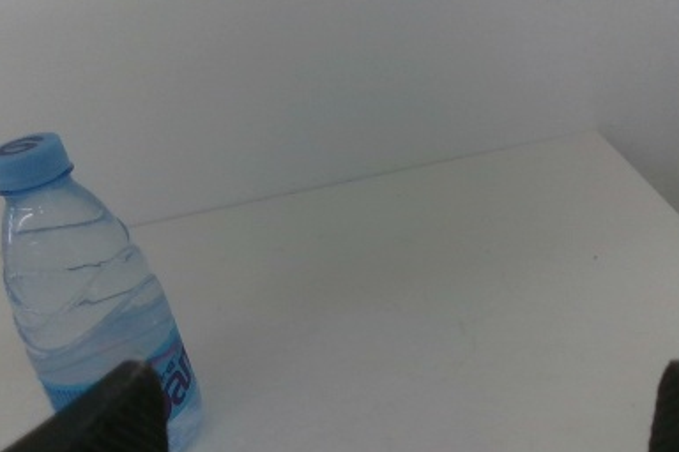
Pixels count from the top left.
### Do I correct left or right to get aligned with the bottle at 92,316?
Easy: left.

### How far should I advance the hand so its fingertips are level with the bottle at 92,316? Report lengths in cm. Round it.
That'd be 20 cm.

